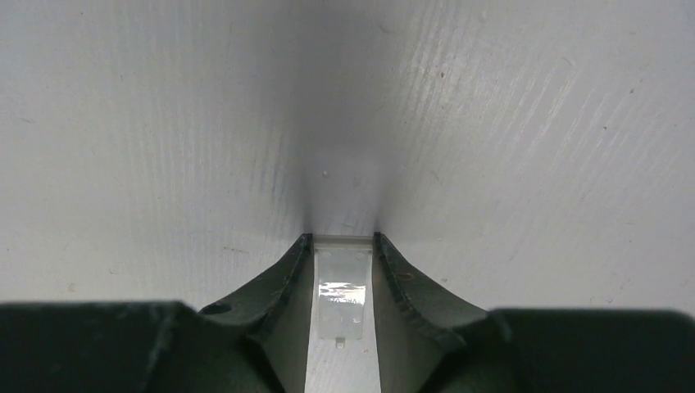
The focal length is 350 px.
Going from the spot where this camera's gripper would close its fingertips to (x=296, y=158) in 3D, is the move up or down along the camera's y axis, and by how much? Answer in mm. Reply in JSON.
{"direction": "up", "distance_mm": 31}

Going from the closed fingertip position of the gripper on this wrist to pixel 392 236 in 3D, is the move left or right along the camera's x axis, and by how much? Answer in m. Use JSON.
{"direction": "right", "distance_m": 0.022}

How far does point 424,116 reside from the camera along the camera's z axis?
11.6 cm

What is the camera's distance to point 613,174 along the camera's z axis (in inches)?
5.01

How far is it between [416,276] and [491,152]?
0.186ft

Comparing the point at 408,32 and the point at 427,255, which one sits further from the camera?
the point at 427,255

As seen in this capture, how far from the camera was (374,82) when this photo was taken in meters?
0.110

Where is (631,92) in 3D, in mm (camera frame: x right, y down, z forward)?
(93, -33, 111)

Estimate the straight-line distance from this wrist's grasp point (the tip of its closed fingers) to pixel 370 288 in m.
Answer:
0.031

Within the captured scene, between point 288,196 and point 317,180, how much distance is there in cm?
1.3

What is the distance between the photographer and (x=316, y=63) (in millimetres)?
107

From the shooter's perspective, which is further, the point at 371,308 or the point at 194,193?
the point at 371,308

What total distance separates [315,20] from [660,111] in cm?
11.6

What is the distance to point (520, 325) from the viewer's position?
3.1cm

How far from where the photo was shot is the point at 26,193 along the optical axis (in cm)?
13.5

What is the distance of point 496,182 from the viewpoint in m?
0.130

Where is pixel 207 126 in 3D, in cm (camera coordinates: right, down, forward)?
(-4.5, -2.4, 11.9)

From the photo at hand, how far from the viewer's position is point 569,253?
14.8 centimetres

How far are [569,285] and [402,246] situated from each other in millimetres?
82

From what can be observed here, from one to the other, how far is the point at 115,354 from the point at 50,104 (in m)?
0.122

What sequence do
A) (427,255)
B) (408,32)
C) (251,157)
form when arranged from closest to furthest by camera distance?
(408,32)
(251,157)
(427,255)

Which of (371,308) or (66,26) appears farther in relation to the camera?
(371,308)

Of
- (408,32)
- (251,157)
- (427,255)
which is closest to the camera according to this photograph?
(408,32)

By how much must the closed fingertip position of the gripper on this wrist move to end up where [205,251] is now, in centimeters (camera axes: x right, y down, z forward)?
(-5.8, 0.6, 0.1)

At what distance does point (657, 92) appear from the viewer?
111 mm

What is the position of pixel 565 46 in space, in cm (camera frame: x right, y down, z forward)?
(6.7, -4.5, 10.4)

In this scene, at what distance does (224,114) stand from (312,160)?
0.033 m
